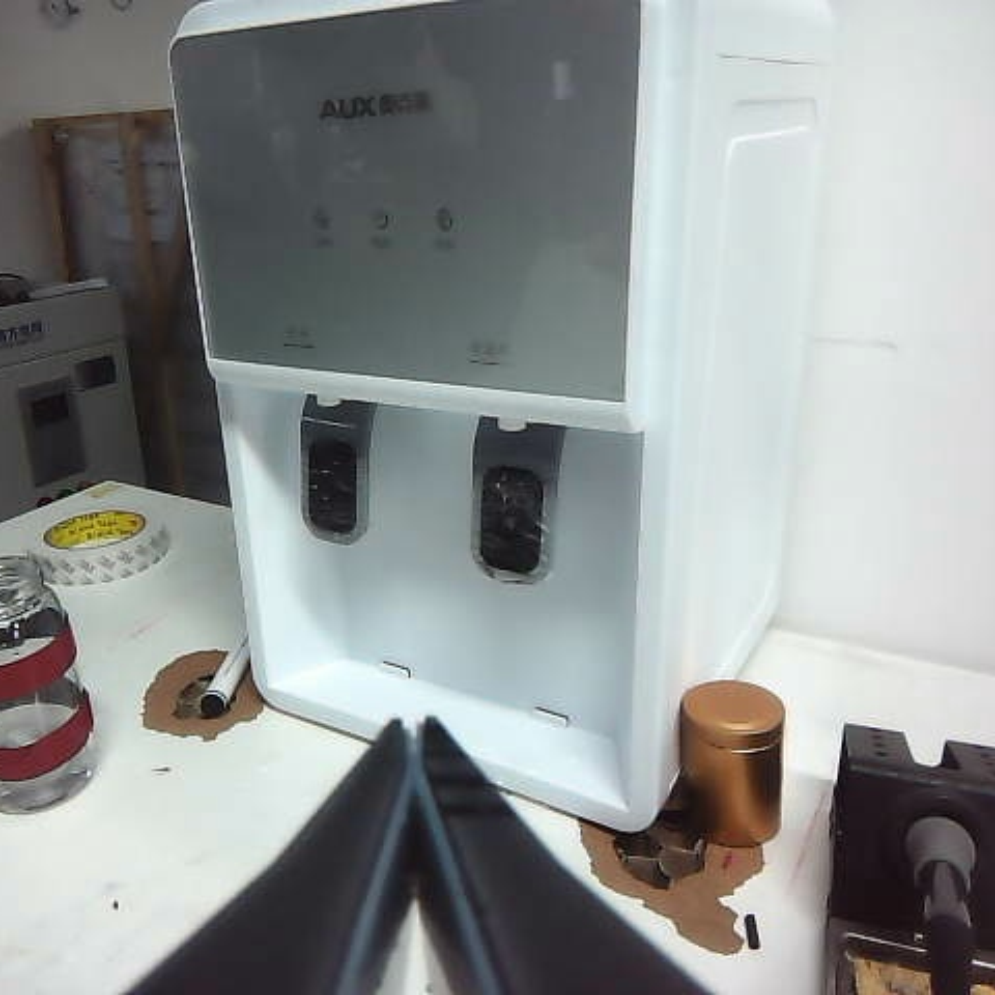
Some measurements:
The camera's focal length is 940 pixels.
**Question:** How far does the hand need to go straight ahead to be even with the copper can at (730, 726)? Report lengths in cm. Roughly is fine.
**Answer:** 26 cm

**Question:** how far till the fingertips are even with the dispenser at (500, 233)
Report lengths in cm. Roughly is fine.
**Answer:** 31 cm

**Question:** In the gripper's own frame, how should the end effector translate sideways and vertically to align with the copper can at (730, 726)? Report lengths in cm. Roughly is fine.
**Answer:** right 16 cm, down 24 cm

